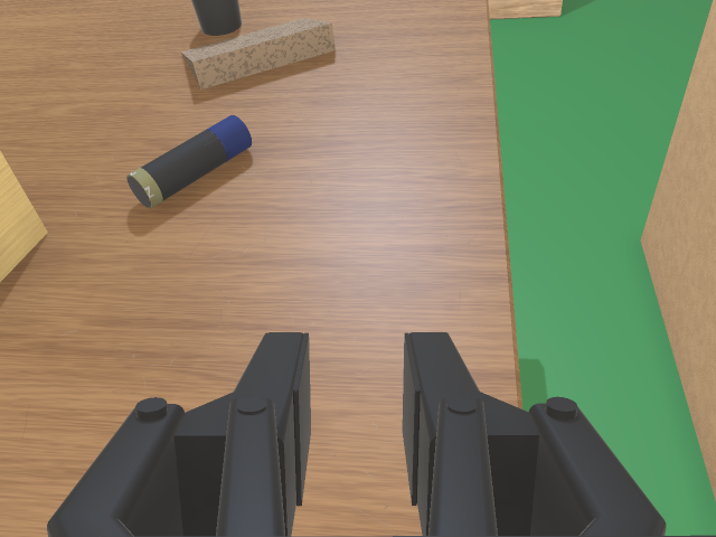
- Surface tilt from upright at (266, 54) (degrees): 0
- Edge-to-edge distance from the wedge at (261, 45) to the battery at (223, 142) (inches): 2.8
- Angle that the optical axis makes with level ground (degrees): 45
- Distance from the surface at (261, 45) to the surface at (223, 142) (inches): 4.3
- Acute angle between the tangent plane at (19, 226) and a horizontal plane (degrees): 90
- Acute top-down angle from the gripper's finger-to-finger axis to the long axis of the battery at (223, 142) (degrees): 46
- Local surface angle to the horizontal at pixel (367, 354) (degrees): 0
